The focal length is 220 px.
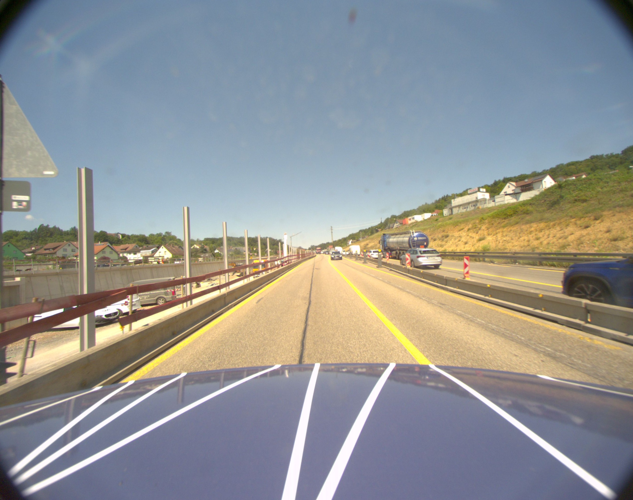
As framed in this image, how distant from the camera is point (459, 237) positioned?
114 feet

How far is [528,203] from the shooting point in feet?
88.3

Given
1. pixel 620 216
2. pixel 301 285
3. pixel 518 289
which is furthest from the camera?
pixel 620 216

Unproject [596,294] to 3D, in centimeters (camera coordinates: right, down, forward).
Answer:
(562, 85, 448)

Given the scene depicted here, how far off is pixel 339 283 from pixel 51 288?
31313 millimetres

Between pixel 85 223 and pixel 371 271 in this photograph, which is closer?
pixel 85 223

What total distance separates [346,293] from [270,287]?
393cm

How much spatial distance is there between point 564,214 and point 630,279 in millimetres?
24182

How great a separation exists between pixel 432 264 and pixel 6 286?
34799 mm

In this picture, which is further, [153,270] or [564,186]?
[153,270]

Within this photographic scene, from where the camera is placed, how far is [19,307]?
20389 mm

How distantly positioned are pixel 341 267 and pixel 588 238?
1770cm

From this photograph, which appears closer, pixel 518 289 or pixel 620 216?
pixel 518 289

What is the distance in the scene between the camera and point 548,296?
6.77 m

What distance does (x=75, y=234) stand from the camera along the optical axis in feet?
20.5

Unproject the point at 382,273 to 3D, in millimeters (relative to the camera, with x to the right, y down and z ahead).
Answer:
(4270, 1375, 14712)

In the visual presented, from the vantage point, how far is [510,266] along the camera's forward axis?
14.8m

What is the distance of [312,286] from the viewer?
10642 millimetres

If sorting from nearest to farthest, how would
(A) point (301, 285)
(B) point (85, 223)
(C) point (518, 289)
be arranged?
(B) point (85, 223)
(C) point (518, 289)
(A) point (301, 285)

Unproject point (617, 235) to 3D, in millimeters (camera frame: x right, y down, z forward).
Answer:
(19036, -1077, 14119)

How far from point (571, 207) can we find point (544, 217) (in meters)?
1.94

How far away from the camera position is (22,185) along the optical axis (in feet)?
7.48

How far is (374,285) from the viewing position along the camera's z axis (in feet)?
32.9
